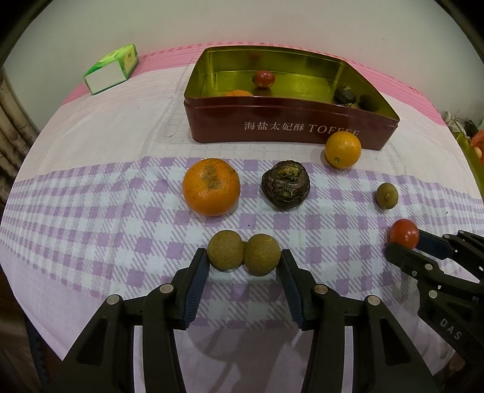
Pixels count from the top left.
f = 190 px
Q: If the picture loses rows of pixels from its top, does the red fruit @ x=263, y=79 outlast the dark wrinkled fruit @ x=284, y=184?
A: No
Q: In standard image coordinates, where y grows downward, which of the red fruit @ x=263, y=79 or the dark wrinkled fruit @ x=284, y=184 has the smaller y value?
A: The red fruit
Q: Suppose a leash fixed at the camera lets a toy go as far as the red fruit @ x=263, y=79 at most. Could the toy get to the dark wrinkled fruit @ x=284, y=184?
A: Yes
